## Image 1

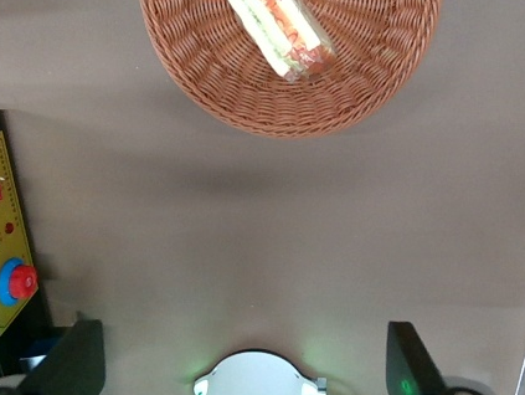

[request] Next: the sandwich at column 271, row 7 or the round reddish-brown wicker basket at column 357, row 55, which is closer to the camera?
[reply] the sandwich
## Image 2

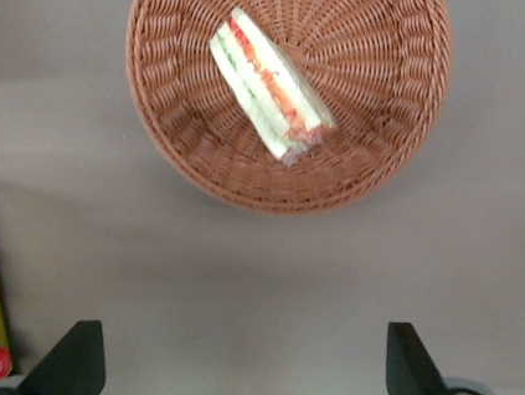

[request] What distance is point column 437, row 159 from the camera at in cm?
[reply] 50.8 centimetres
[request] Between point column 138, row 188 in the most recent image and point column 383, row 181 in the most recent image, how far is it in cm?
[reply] 26.8 centimetres
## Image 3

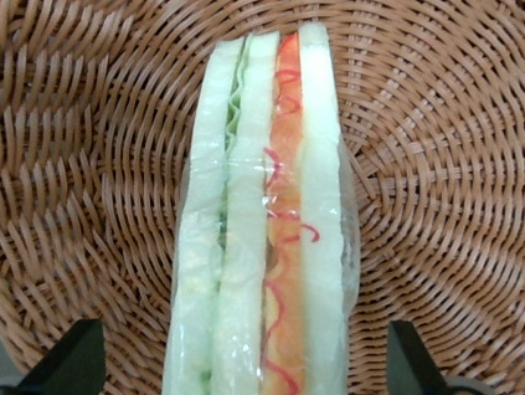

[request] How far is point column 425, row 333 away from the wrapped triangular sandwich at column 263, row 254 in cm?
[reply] 13.2 centimetres
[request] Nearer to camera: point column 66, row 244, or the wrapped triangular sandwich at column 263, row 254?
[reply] the wrapped triangular sandwich at column 263, row 254
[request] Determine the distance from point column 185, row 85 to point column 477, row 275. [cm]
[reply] 16.0 centimetres
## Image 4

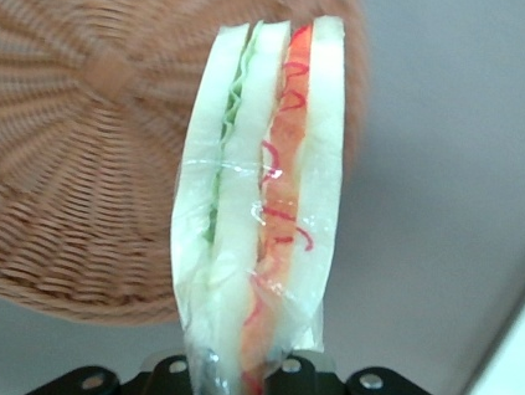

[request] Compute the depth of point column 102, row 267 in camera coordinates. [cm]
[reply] 31.8 centimetres
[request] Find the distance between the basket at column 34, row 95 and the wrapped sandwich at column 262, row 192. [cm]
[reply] 22.0 centimetres
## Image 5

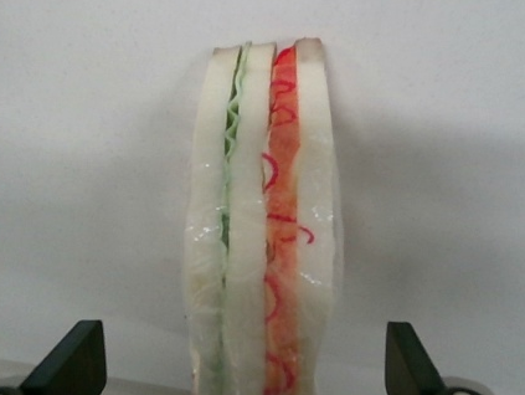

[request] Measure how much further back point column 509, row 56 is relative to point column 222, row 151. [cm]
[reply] 4.1 centimetres
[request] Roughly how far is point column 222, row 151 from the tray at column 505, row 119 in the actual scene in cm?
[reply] 13.0 centimetres
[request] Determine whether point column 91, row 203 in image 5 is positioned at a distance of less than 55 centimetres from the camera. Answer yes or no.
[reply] yes
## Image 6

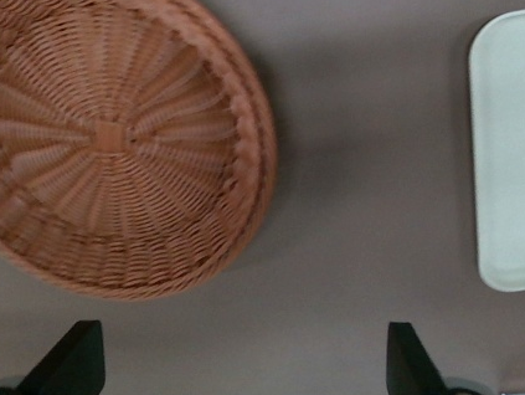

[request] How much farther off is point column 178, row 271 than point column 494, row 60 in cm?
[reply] 6.5 centimetres
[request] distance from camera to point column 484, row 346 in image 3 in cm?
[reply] 22.9 centimetres
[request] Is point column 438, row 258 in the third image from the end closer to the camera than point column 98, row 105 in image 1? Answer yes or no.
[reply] yes
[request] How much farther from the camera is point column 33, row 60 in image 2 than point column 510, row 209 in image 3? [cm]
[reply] 28.9 centimetres
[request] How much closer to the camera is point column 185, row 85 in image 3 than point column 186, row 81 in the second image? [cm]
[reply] 27.2 centimetres
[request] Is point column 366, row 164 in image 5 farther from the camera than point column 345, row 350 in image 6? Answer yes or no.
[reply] no
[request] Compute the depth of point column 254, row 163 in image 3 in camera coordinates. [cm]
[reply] 15.4 centimetres
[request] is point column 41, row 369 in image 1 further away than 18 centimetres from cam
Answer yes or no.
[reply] no
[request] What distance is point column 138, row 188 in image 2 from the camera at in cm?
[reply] 54.5 centimetres
